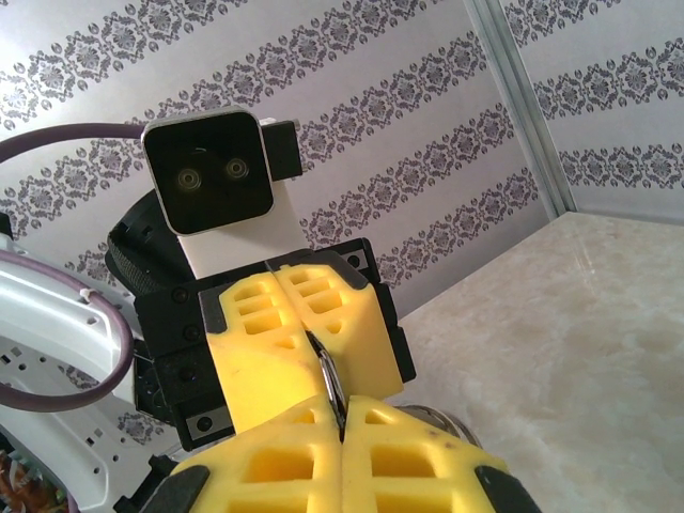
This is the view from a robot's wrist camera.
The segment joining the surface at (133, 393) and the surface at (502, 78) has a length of 30.0 inches.
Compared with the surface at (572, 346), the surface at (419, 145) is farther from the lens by 10.5 inches.
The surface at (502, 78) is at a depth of 29.5 inches.
